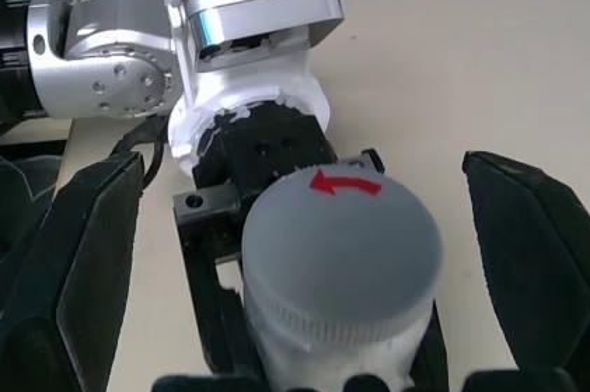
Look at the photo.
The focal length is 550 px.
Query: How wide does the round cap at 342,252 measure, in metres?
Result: 0.047 m
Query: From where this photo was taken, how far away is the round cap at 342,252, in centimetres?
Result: 13.4 cm
